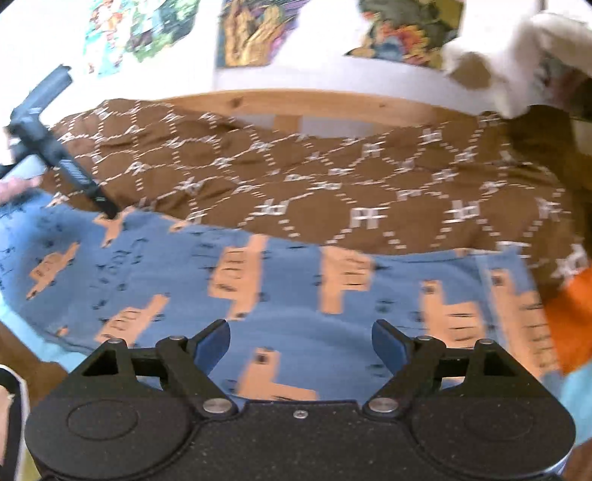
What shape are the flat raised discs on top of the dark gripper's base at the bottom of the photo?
They are round.

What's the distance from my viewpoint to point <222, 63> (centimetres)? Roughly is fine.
In this image, the depth of point <222, 63> is roughly 55 centimeters.

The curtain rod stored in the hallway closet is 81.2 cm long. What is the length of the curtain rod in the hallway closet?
The curtain rod is 81.2 cm long.

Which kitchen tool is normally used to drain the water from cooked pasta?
A colander is normally used to drain cooked pasta.

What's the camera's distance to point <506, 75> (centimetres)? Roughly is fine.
Point <506, 75> sits 19 centimeters from the camera.

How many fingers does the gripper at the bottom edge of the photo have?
It has two fingers.

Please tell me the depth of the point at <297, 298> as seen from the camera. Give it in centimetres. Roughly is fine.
From where the picture was taken, the point at <297, 298> is about 22 centimeters away.

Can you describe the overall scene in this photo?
A blue cloth printed with peach-coloured animals is spread out in front of a brown patterned cloth and a wooden rail. Colourful pictures hang on the pale wall behind. A dark gripper fills the bottom edge, and another dark device reaches in from the left.

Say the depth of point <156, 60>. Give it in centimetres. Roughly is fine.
From the lens, point <156, 60> is about 57 centimeters away.

